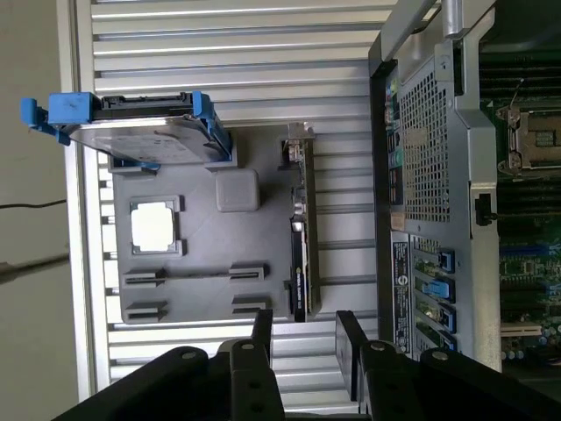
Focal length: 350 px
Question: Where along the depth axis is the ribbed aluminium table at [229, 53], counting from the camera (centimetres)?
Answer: In this image, the depth of the ribbed aluminium table at [229, 53] is roughly 37.6 cm.

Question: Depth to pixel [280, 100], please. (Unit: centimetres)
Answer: In this image, the depth of pixel [280, 100] is roughly 37.7 cm.

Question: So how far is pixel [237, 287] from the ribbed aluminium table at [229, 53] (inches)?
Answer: The real-world distance between pixel [237, 287] and the ribbed aluminium table at [229, 53] is approximately 10.0 in.

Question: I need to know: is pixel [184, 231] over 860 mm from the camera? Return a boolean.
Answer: False

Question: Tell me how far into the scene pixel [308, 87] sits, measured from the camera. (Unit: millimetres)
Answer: Measured from the camera, pixel [308, 87] is 376 mm away.

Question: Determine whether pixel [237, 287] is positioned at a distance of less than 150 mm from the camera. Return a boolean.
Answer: False

